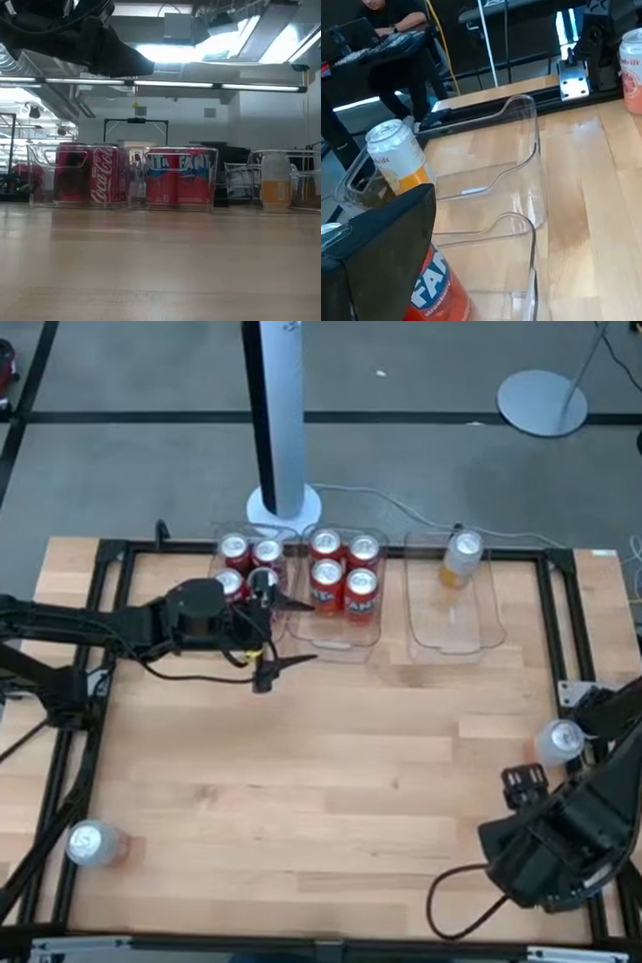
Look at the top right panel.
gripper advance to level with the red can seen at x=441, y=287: 12.1 centimeters
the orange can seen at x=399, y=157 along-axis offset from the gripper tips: 31.0 centimeters
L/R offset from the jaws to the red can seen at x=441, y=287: 6.1 centimeters to the left
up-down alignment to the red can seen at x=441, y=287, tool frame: 15.3 centimeters down
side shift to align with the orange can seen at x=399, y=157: 14.9 centimeters to the left
